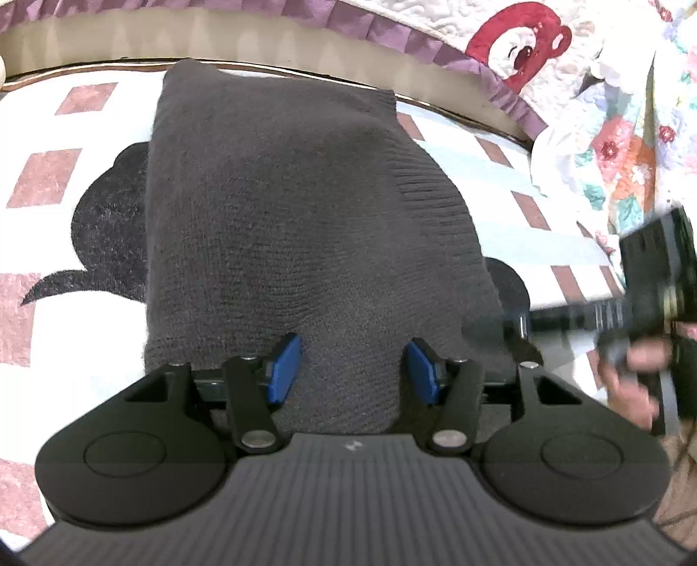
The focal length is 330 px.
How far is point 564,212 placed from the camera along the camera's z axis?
51.1 cm

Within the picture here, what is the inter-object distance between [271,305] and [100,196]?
0.19 meters

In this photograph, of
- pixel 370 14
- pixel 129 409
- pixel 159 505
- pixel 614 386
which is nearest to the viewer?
pixel 159 505

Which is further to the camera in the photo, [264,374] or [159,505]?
[264,374]

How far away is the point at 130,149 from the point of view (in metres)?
0.23

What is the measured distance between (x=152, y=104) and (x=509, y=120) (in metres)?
0.61

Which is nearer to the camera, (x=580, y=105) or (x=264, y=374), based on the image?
(x=264, y=374)

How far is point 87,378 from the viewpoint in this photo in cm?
13.6

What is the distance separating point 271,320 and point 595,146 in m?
0.71

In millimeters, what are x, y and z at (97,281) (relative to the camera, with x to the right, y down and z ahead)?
(-172, 4, 168)

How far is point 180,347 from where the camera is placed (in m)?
0.12

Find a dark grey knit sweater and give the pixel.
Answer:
[279, 226]

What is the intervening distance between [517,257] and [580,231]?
273 millimetres

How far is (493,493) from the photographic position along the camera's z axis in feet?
0.15

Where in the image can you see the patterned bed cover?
[52, 209]

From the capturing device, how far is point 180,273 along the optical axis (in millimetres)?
126

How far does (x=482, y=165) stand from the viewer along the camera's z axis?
45.3 centimetres

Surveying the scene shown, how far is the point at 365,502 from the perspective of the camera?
0.148ft

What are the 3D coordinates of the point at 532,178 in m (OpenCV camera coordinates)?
(0.328, -0.179, 0.517)

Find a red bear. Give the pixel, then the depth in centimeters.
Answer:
[518, 43], 34.9 centimeters
